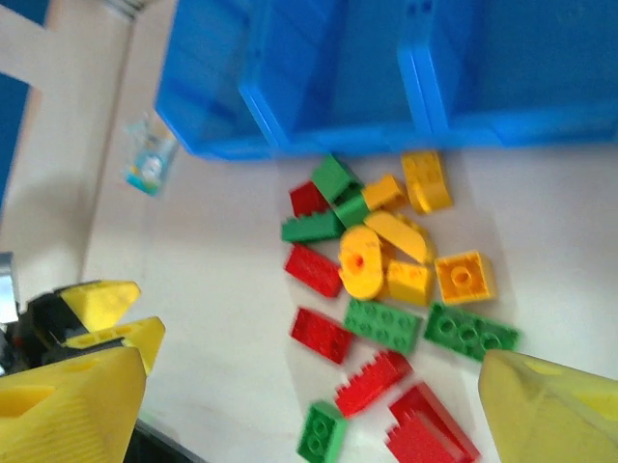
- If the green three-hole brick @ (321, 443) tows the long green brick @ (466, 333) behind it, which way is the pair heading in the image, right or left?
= left
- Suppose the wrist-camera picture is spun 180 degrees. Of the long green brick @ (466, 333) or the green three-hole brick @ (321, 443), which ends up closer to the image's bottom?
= the long green brick
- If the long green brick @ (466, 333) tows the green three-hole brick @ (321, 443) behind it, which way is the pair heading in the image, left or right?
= right
